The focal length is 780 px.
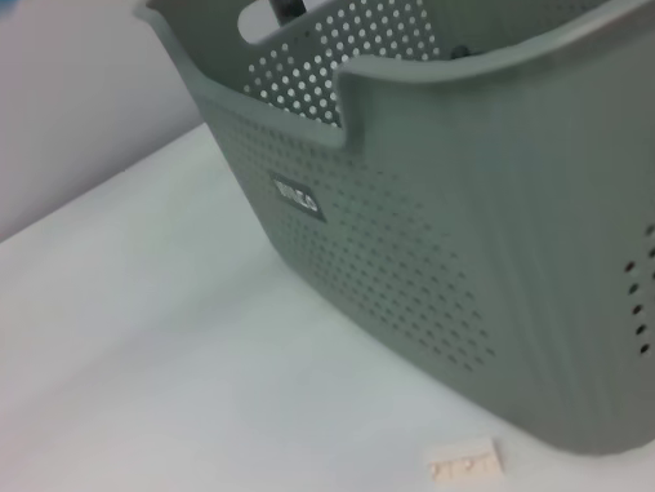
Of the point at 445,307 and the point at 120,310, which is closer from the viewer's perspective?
the point at 445,307

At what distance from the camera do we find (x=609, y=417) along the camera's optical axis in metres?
0.315

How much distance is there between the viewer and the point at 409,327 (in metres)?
0.374

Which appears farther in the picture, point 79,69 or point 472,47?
point 79,69

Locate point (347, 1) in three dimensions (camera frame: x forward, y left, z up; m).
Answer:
(0.570, -0.015, 0.178)

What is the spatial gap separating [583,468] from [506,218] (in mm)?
136

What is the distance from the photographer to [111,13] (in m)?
0.760

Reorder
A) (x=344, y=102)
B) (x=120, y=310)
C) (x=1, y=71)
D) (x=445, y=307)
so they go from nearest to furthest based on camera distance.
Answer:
1. (x=344, y=102)
2. (x=445, y=307)
3. (x=120, y=310)
4. (x=1, y=71)

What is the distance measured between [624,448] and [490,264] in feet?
0.371

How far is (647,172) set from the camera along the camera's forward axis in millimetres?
256

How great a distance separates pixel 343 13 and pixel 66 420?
33.9 centimetres

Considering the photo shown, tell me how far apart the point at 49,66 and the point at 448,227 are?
22.95 inches

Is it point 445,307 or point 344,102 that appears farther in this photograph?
point 445,307

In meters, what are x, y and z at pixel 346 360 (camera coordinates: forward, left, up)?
(0.441, -0.011, -0.065)

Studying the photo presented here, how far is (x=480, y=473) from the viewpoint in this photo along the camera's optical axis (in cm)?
34.8

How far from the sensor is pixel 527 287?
0.275 meters

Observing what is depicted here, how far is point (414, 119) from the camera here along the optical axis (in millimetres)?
253

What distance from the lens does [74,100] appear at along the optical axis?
0.771m

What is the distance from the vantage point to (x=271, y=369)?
460 mm

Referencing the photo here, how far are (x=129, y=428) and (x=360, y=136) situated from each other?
0.266 metres

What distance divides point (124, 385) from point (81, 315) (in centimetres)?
11.5

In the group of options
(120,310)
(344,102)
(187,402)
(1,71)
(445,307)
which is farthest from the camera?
(1,71)

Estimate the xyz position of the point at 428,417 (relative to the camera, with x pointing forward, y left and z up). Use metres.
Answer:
(0.386, -0.050, -0.084)
